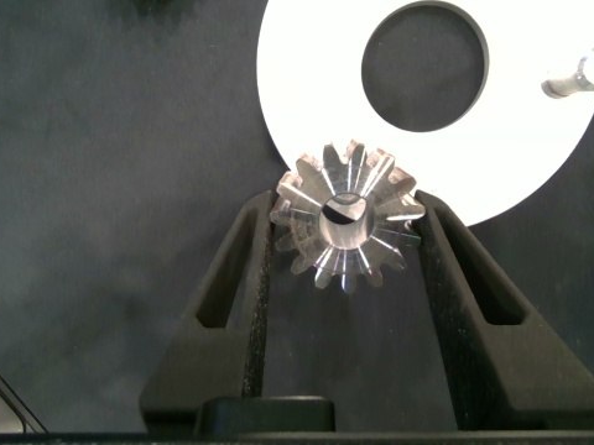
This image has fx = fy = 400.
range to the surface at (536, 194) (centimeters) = 17.2
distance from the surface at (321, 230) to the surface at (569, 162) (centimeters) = 12.6
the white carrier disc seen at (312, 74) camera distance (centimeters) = 16.7
